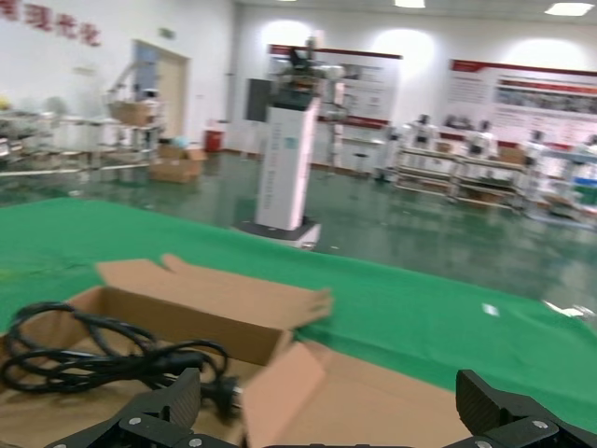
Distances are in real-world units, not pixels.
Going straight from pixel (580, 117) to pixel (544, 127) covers 0.51 m.
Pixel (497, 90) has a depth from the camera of 5.99 m.
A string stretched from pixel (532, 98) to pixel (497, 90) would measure 0.55 m.
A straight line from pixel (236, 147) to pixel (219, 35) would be 2.03 m long.
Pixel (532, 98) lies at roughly 5.90 m from the camera.
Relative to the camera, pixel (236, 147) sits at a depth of 7.09 m.
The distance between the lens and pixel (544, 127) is 5.96 m.
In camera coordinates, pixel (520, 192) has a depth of 5.72 m.
